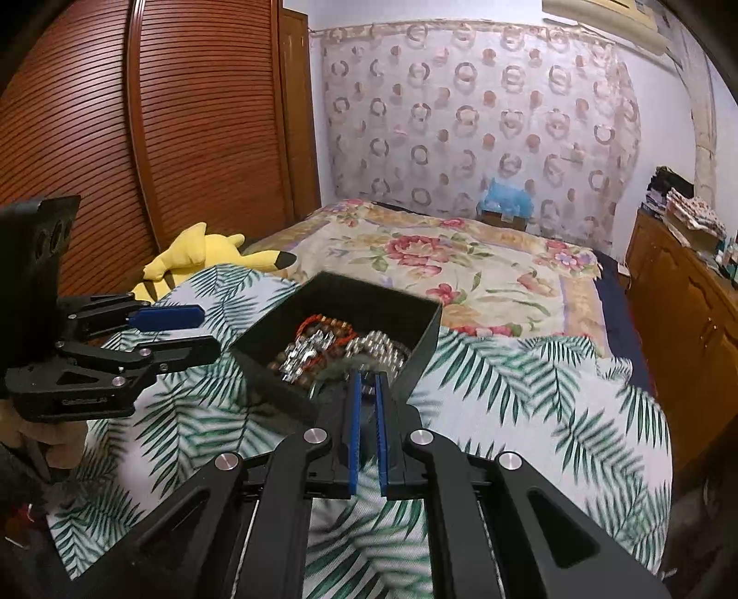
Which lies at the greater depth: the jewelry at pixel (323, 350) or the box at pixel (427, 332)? the jewelry
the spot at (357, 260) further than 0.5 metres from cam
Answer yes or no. yes
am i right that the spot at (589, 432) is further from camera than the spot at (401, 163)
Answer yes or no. no
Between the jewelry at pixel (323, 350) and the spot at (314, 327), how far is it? Just about 0.031 metres.
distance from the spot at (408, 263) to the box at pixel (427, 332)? I'd say 0.818 metres.
